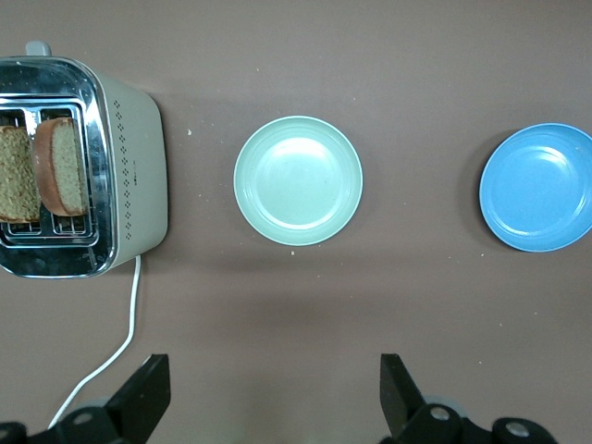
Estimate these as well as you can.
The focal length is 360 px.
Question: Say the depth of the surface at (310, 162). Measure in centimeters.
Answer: ~56.1 centimeters

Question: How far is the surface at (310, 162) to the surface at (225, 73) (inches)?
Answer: ~7.5 inches

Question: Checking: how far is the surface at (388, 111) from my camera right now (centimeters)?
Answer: ~55.4 centimeters

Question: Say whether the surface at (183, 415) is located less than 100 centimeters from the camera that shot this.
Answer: yes

